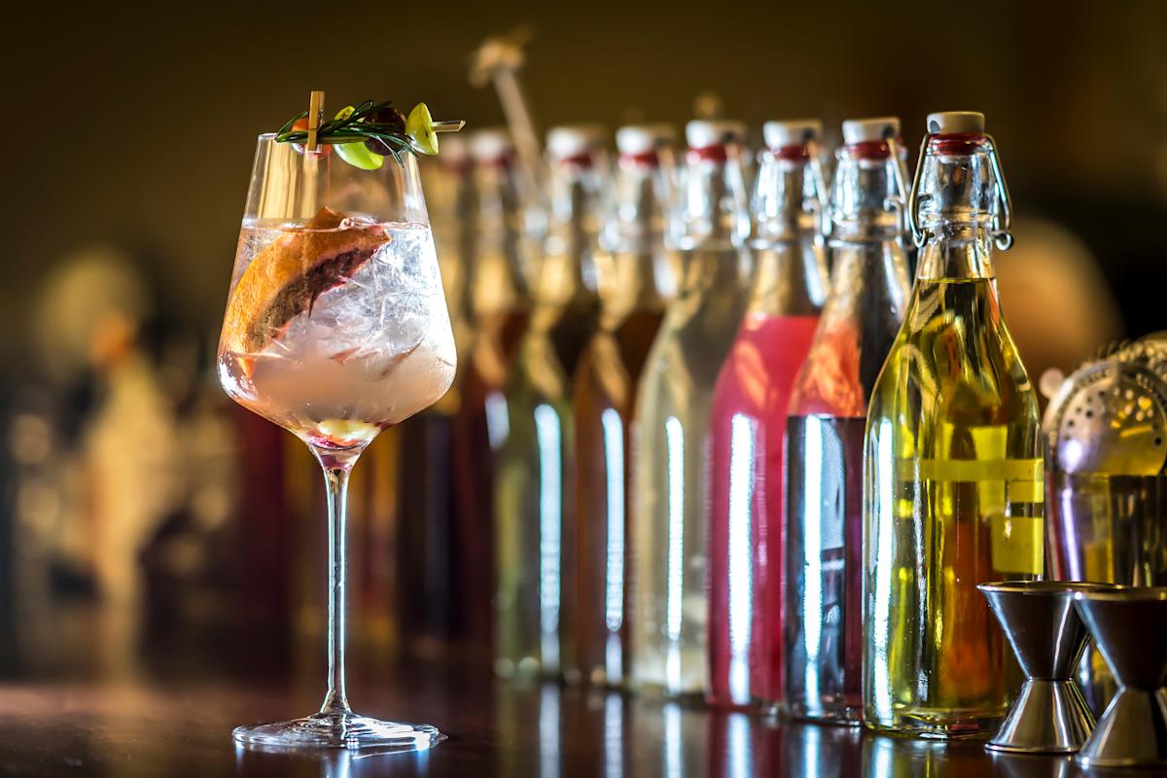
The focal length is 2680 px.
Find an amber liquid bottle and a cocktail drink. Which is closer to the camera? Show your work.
Amber liquid bottle: pixel (684, 420), depth ≈ 125.4 cm
Cocktail drink: pixel (338, 337), depth ≈ 108.0 cm
Depths: 108.0 < 125.4
Answer: cocktail drink
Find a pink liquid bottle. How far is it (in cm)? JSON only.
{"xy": [842, 425], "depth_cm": 114.2}
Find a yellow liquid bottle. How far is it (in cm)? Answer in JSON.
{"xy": [947, 463], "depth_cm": 107.9}
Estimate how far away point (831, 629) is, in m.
1.145
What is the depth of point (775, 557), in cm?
119.6
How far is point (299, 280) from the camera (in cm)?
107.9
